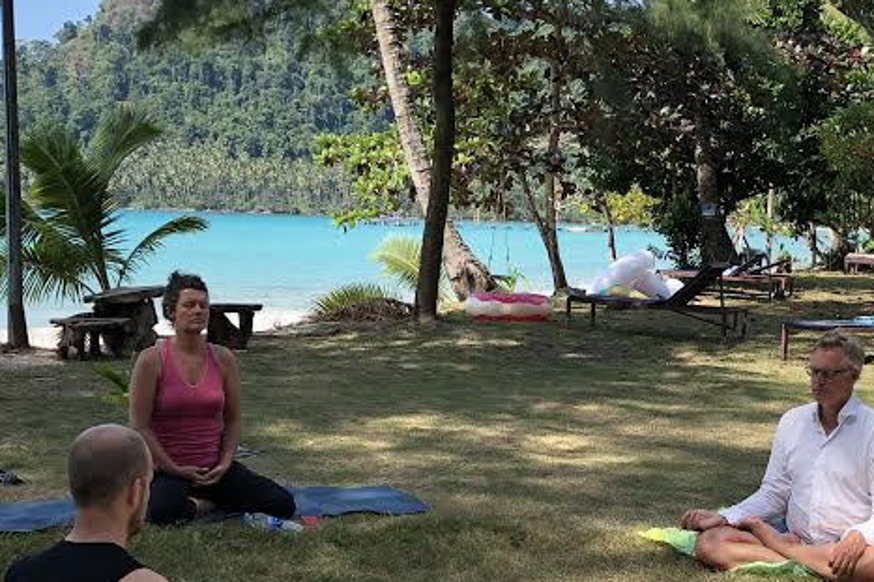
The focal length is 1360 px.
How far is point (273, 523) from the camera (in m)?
6.199
